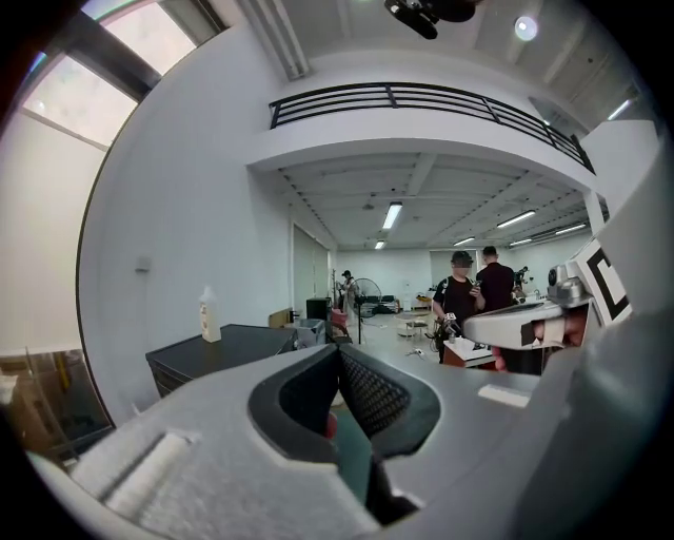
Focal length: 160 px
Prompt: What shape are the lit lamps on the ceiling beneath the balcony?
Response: Long, thin rectangles

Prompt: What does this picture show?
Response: A wide-angle view over a grey gripper shows a white-walled workspace with a railed balcony, a dark-topped piece of furniture holding a white bottle, a large fan, and people in dark clothes in the background.

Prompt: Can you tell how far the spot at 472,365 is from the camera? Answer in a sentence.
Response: The spot at 472,365 appears at a camera distance of 0.95 m.

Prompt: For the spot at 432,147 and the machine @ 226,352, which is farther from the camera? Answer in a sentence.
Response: When the spot at 432,147 and the machine @ 226,352 are compared by camera distance, the farther is the spot at 432,147.

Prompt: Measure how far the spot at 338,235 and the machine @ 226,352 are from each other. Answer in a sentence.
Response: The spot at 338,235 and the machine @ 226,352 sit about 4.69 m from each other.

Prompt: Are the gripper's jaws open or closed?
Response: Closed or nearly closed, with the tips together

